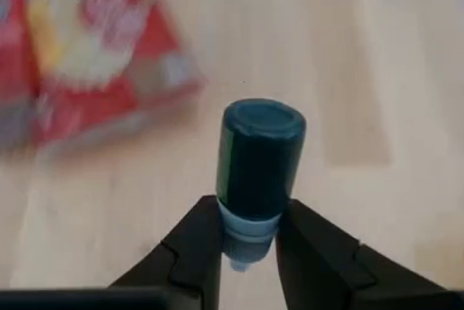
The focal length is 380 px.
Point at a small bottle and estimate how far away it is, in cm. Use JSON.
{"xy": [263, 131], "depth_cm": 8.1}
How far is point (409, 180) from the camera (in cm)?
25.6
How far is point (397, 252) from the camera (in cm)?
23.3
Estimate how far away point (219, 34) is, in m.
0.29
